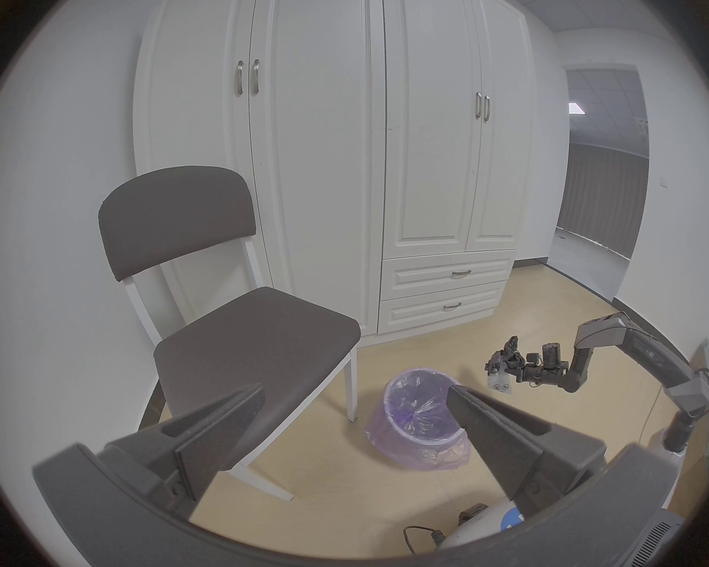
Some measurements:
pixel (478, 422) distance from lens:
0.061 meters
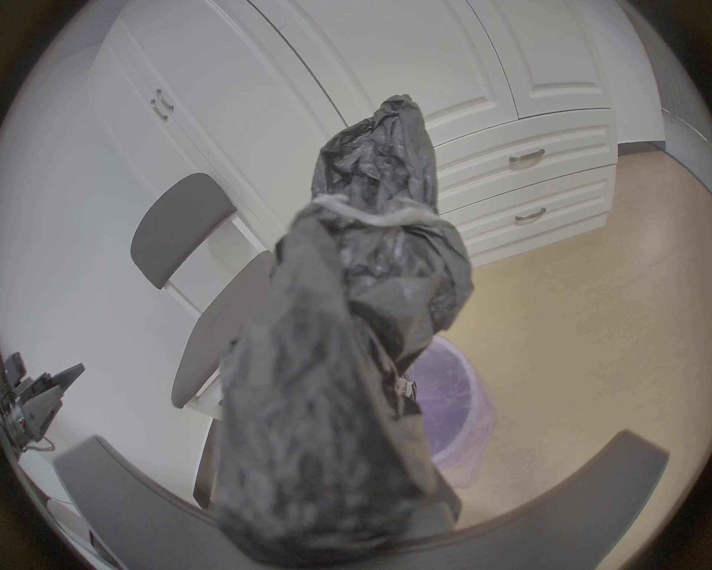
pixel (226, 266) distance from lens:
0.780 meters
